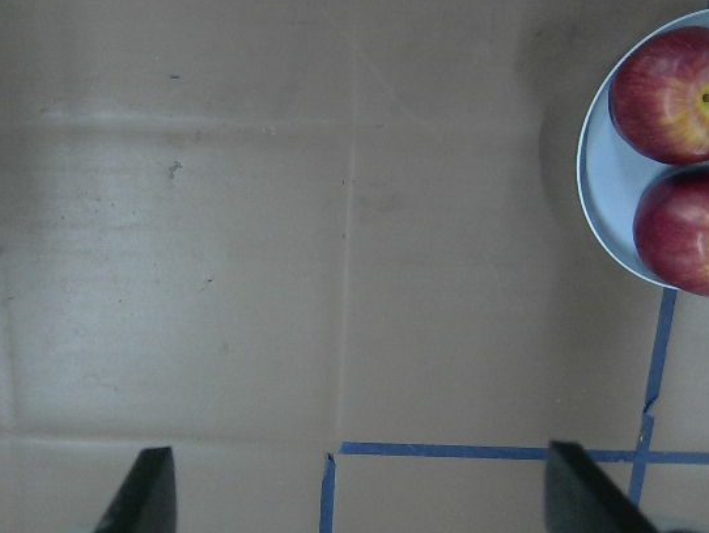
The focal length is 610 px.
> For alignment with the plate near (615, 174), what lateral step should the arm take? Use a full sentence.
With respect to the gripper tips, the lateral displacement of the plate near (615, 174) is 19.2 cm to the right.
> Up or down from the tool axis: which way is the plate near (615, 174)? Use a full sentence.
In the gripper frame, the vertical direction toward the plate near (615, 174) is up.
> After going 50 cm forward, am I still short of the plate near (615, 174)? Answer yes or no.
no
